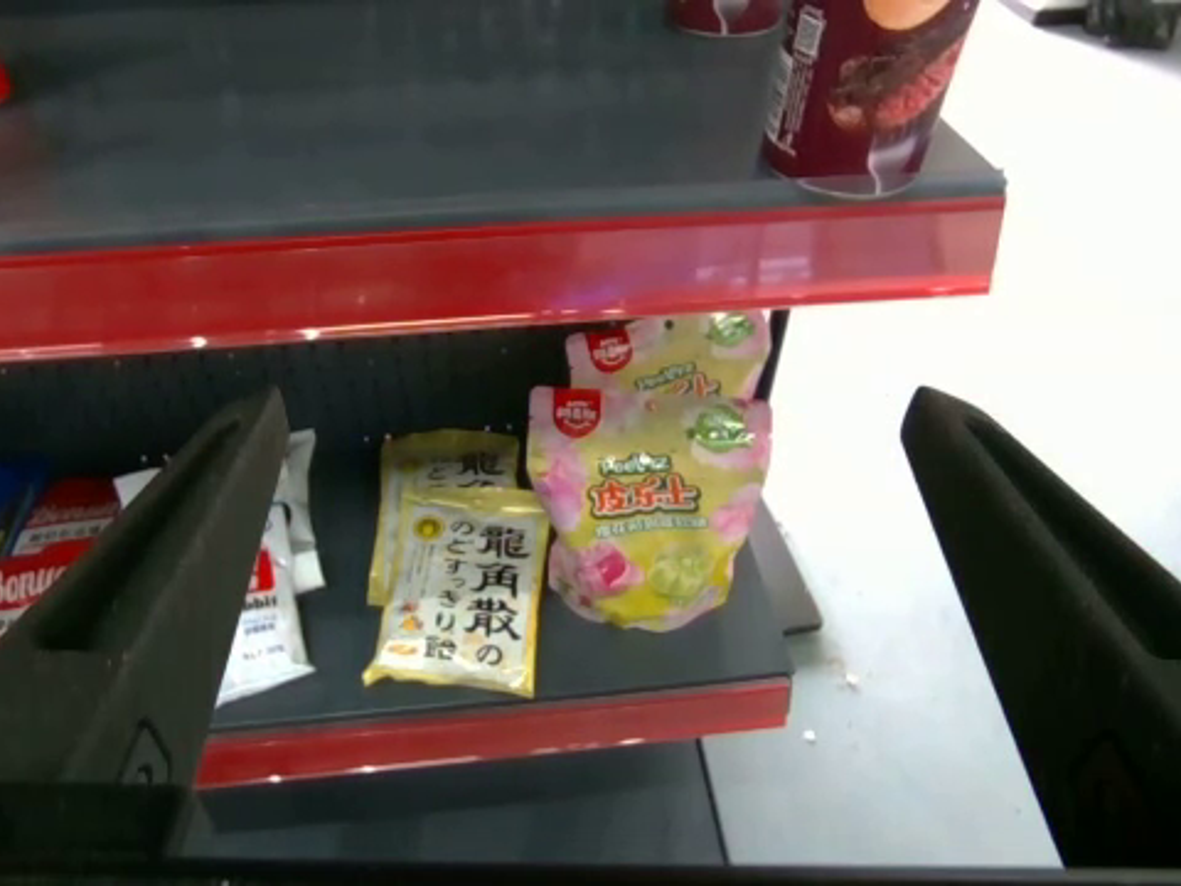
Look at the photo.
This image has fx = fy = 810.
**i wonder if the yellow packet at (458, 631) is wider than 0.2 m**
no

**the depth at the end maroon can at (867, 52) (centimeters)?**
29.0 cm

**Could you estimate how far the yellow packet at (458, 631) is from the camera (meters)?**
0.656 m

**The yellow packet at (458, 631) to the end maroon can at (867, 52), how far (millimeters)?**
502 mm

